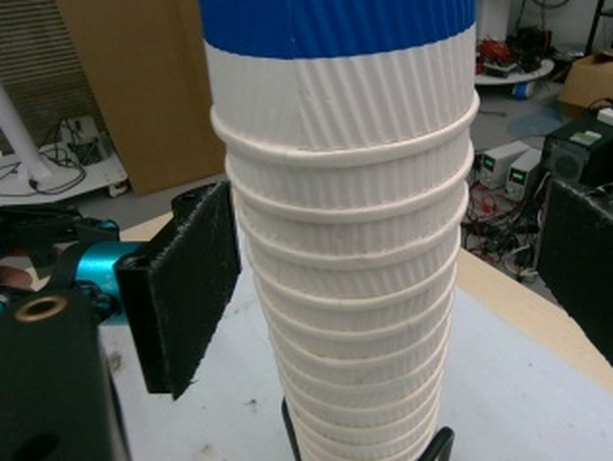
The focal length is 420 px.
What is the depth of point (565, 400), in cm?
35.9
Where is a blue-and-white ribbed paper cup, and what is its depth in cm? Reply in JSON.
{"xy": [342, 74], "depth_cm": 8.9}
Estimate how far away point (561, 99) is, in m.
2.352
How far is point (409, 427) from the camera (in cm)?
17.6
